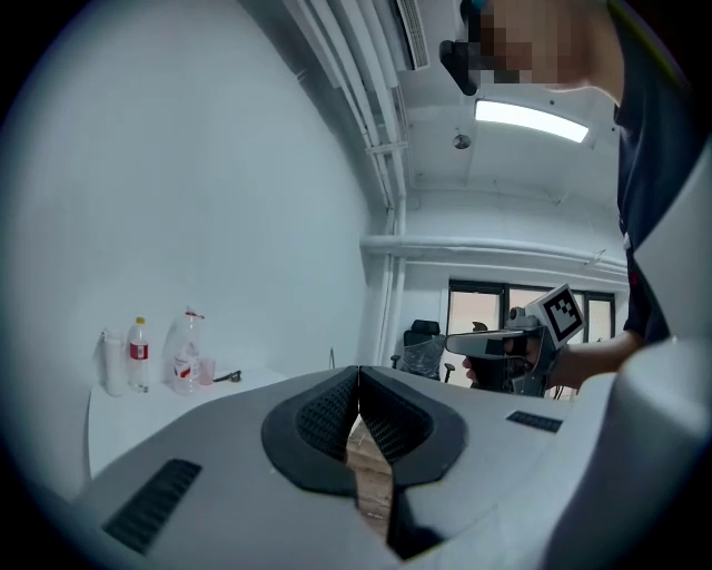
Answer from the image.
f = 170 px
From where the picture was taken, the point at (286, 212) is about 94.4 cm away.
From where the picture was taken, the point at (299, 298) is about 113.3 cm away.
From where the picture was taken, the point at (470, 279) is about 223.7 cm away.
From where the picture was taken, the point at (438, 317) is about 210.5 cm away.
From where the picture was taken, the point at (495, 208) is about 197.3 cm away.
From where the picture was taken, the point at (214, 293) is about 58.2 cm away.
